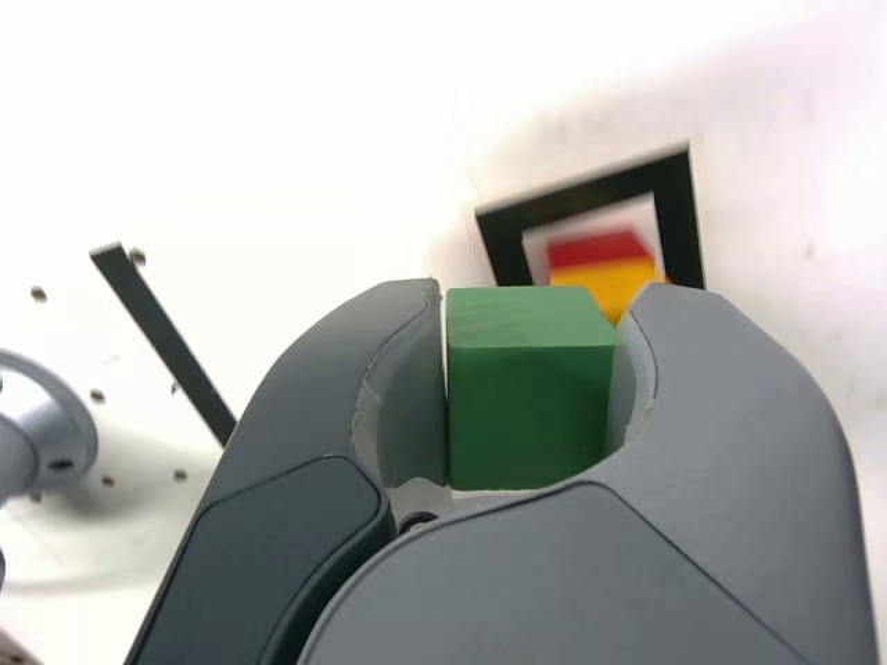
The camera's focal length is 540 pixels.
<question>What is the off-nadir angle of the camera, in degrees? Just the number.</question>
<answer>29</answer>
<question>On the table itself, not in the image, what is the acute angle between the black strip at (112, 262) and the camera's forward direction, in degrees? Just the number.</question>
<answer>24</answer>
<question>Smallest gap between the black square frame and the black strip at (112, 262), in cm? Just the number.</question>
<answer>17.2</answer>
